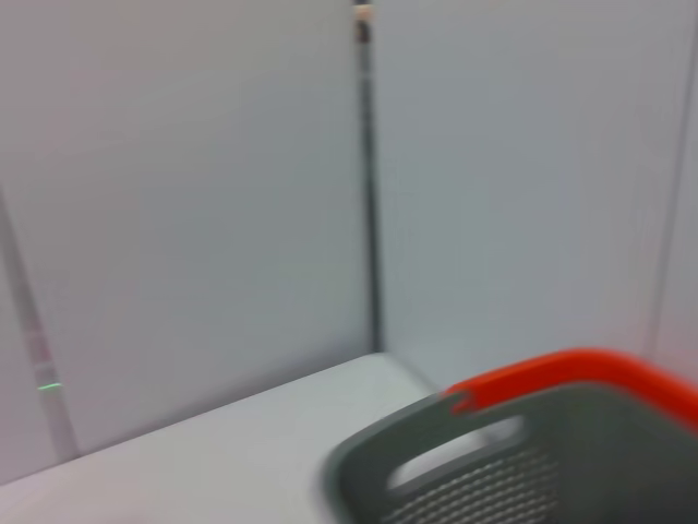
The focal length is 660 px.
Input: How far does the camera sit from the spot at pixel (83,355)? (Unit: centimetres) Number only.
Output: 72.2
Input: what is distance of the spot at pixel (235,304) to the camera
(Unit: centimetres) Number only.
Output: 78.0
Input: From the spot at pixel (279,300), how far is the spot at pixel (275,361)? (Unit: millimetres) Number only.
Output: 85
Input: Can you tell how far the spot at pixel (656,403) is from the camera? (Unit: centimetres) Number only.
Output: 49.1
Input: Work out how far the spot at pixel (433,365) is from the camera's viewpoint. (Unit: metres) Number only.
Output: 0.848
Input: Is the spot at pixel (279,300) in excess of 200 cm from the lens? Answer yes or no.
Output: no
